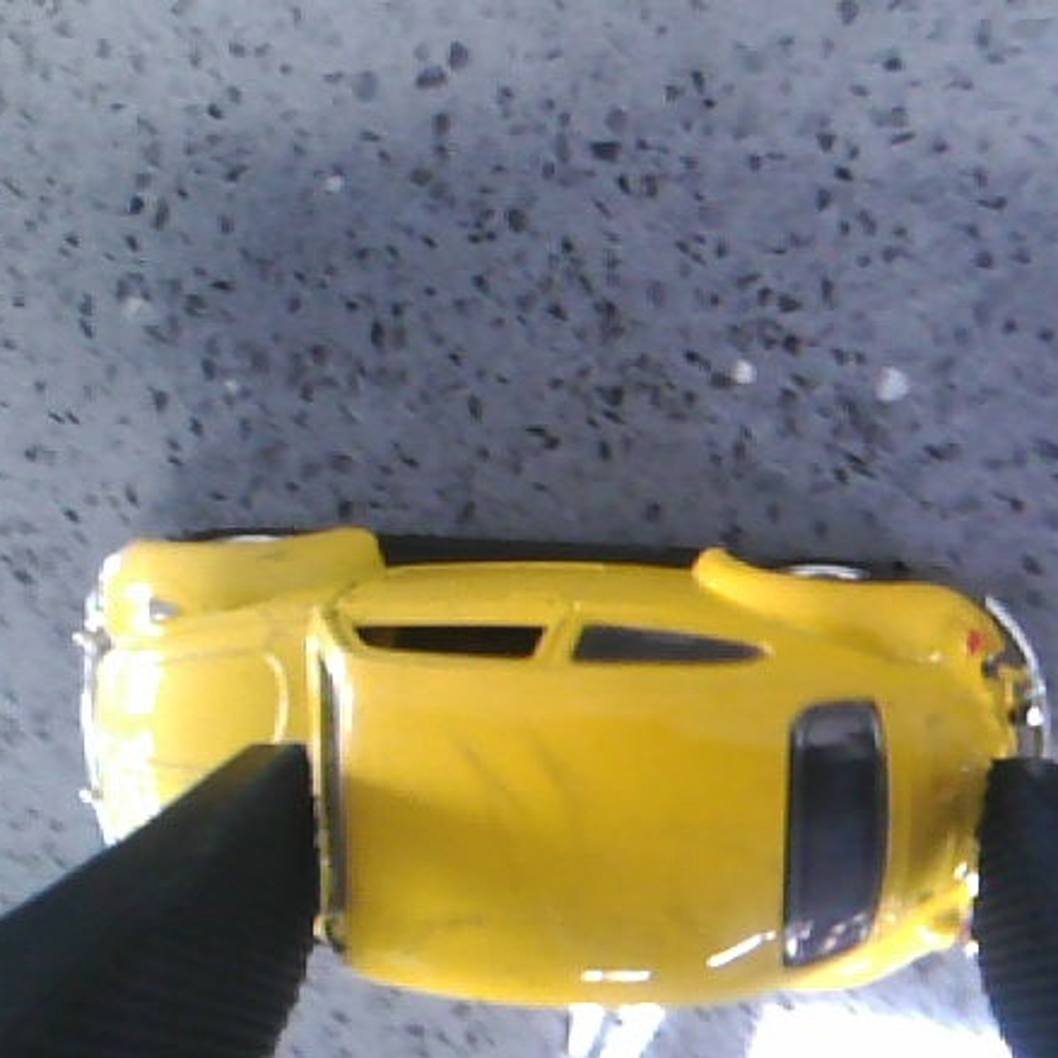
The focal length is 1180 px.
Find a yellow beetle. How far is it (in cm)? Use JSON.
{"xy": [685, 777], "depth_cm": 10.7}
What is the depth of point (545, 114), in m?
0.145
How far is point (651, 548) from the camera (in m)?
0.150
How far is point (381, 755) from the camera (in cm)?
10.9
